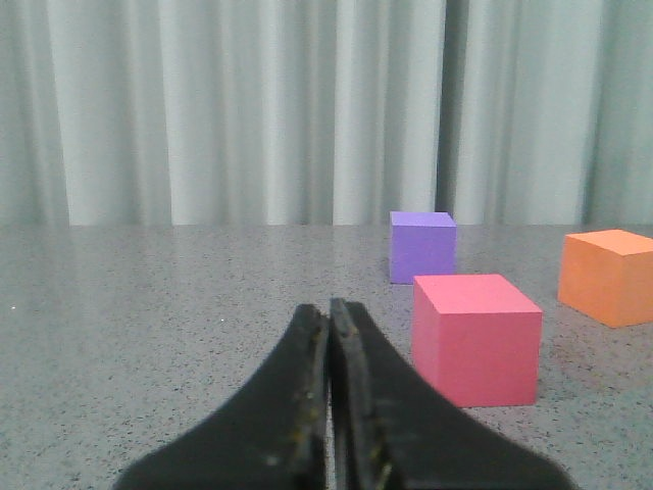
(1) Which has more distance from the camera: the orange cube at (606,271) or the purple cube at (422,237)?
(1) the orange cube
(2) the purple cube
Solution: 2
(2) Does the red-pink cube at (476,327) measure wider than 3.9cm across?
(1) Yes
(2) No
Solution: 1
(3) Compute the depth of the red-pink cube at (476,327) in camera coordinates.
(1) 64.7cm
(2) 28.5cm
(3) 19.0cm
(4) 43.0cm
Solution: 2
